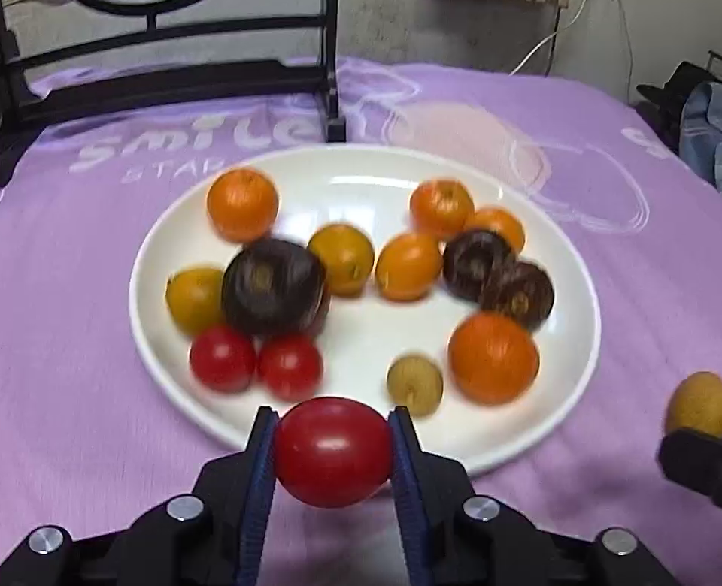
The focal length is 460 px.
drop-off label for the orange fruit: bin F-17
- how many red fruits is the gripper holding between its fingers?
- it's holding just one.
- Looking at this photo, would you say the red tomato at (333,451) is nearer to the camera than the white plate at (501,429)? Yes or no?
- Yes
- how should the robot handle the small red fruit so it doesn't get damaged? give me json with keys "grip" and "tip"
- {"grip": "gentle", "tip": "close the fingers slowly and don't squeeze, since the skin could split"}
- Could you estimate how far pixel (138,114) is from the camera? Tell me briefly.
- 16.7 inches or so.
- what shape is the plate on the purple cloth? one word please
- round
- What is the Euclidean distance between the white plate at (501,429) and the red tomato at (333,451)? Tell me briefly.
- 4.8 inches or so.
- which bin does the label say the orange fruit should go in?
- bin F-17
